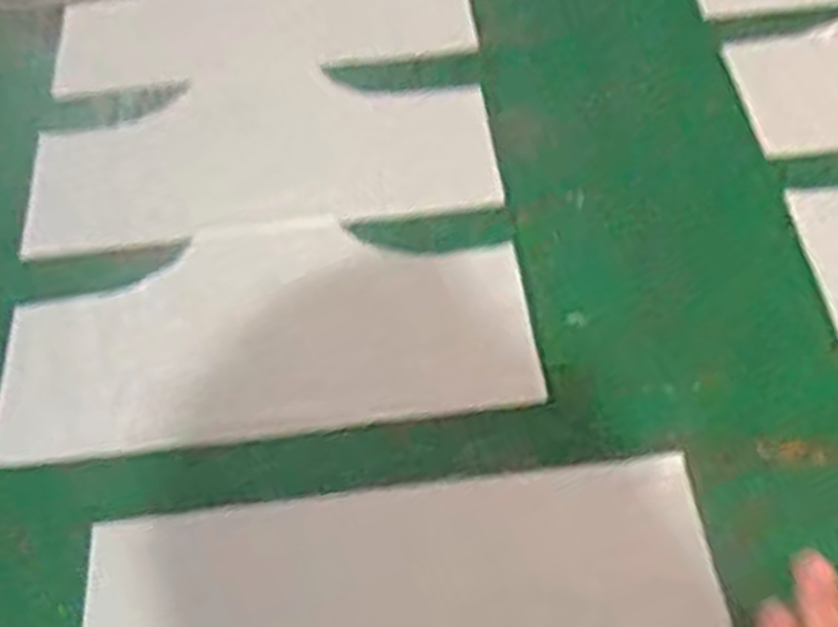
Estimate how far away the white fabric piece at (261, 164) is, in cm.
75.9
